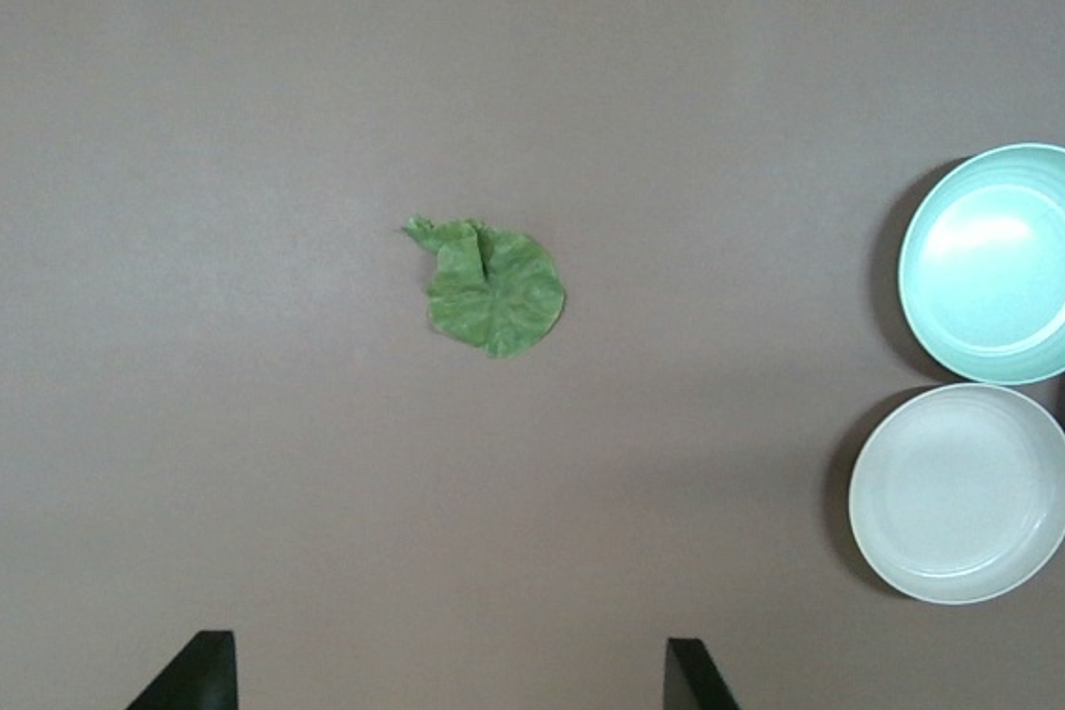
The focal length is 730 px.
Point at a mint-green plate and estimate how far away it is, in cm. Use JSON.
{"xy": [994, 278], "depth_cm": 62.1}
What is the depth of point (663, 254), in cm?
62.5
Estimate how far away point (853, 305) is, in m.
0.631
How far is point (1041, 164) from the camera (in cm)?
59.6
